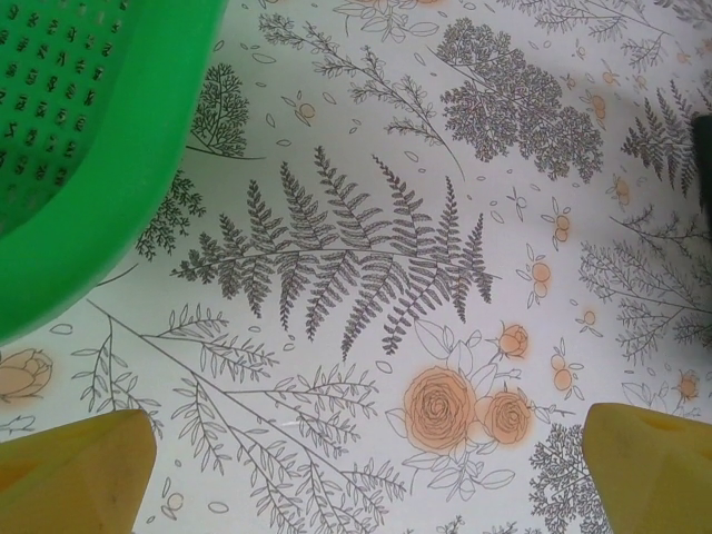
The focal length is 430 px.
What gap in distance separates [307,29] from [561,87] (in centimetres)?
16.8

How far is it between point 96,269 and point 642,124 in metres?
0.35

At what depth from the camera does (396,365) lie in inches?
8.16

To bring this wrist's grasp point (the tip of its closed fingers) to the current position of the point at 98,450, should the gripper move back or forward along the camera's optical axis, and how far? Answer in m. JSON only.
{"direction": "back", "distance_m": 0.017}

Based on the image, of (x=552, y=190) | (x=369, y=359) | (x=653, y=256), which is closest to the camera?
(x=369, y=359)

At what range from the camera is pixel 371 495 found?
0.19 metres

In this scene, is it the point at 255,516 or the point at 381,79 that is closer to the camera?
the point at 255,516

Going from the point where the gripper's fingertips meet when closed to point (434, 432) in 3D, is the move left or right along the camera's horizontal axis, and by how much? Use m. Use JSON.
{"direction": "right", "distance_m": 0.034}

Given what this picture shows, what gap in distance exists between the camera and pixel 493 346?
228 mm

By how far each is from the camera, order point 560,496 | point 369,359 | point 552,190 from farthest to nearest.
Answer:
point 552,190 > point 560,496 > point 369,359

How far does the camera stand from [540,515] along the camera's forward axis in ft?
0.73

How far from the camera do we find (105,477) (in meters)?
0.08

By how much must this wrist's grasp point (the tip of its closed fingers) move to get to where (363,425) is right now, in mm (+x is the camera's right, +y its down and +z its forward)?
(0, 37, 103)

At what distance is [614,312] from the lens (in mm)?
263

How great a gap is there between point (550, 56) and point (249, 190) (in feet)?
0.72

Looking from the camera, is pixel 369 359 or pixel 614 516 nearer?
pixel 614 516

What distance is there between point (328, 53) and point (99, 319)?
6.51 inches

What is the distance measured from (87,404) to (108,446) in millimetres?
101

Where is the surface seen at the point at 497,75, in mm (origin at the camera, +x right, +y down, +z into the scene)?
(84, -117, 261)

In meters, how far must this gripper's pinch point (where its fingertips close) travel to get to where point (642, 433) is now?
0.05

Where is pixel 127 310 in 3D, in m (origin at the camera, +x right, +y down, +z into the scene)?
(-0.092, 0.017, 0.171)

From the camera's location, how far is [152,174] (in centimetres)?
9.4

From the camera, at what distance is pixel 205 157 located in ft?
0.63

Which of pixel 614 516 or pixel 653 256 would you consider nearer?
pixel 614 516

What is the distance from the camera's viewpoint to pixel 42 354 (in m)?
0.16

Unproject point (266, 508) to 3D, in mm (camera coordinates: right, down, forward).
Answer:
(-38, 99, 177)

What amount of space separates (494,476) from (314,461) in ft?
0.31
